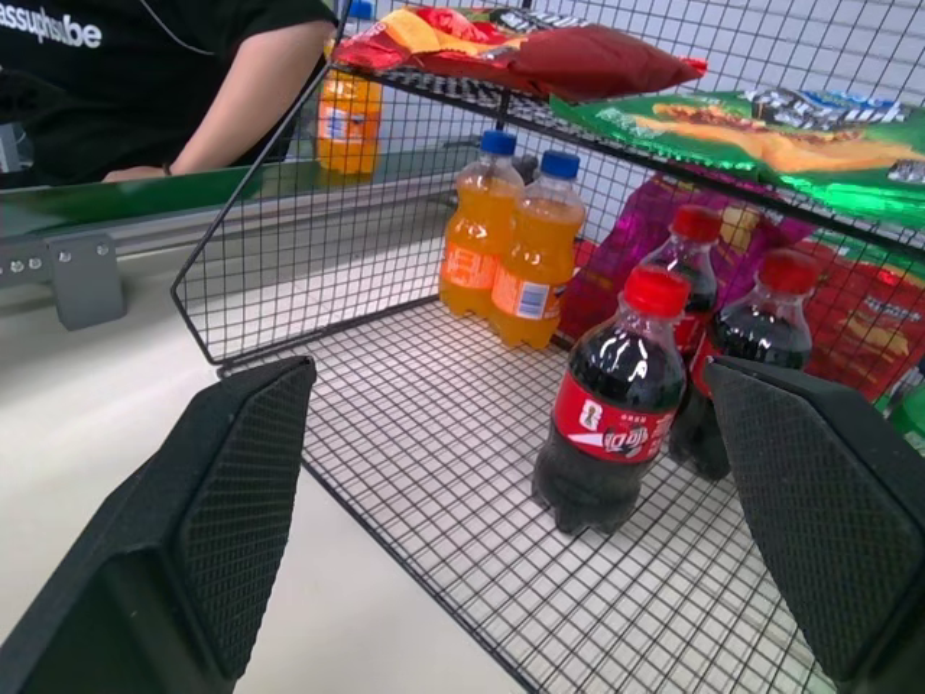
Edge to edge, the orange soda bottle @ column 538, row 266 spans 4.9 cm.
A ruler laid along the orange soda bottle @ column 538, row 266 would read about 15.3 cm.
